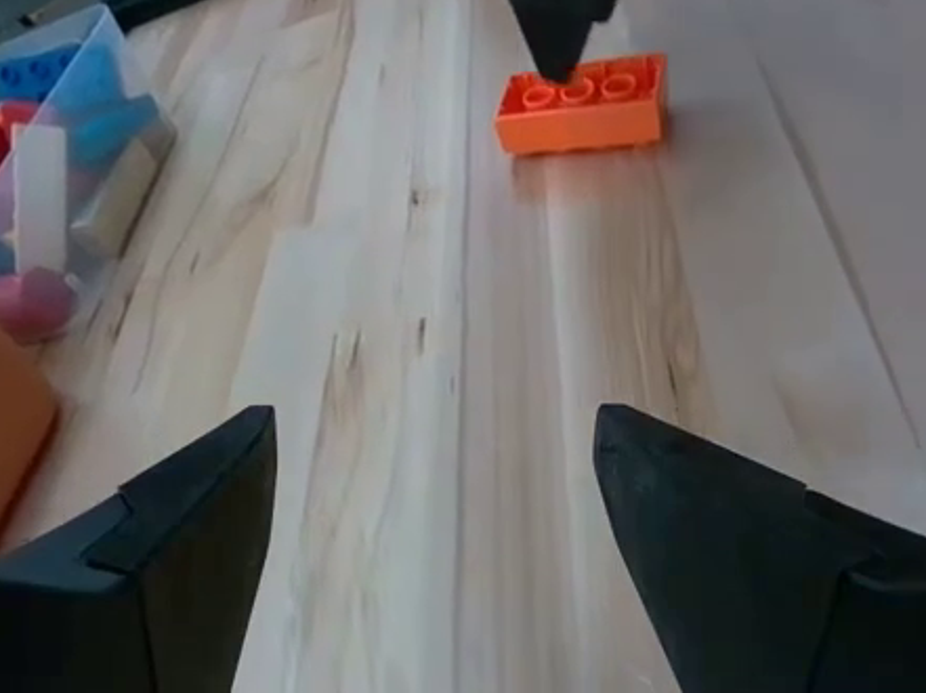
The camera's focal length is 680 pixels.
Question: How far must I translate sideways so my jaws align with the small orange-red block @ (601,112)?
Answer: Roughly 7.9 cm to the right for the small orange-red block @ (601,112).

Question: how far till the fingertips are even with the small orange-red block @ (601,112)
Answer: Something like 18.0 cm.

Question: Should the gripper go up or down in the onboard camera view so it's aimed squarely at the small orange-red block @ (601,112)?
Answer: Move the hand up.

